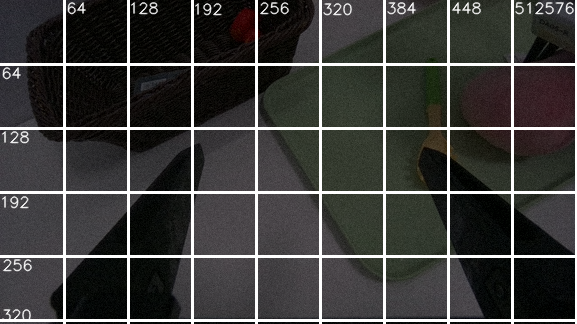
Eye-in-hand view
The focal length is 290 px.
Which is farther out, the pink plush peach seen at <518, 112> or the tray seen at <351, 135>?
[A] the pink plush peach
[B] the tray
B
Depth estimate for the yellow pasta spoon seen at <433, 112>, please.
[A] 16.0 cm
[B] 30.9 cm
B
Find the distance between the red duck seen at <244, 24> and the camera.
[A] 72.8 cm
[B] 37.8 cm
B
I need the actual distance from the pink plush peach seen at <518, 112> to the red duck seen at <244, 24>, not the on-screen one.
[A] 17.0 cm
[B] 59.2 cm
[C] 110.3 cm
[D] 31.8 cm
D
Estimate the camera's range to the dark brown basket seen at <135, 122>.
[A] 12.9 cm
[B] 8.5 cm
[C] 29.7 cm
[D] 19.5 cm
C
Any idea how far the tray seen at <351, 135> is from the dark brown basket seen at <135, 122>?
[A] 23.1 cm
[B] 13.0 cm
A
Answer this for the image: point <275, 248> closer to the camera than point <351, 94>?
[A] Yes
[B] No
A
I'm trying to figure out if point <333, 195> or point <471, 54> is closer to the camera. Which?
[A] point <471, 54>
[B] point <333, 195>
B
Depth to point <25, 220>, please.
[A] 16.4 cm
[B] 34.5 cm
B
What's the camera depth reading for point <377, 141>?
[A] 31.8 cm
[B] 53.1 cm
A
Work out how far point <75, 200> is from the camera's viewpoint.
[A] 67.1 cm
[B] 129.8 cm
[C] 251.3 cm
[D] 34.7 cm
D
